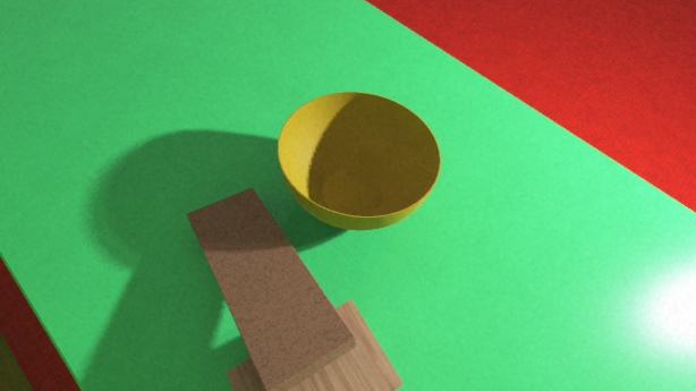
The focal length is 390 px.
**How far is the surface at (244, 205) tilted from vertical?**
around 74°

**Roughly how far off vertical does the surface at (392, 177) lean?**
around 47°

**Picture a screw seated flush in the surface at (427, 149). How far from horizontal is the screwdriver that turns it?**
around 10°

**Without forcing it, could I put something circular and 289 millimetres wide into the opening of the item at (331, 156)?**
no

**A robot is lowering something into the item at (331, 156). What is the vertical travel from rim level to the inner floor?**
around 72 millimetres

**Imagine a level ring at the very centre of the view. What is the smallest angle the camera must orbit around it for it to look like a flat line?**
around 56°

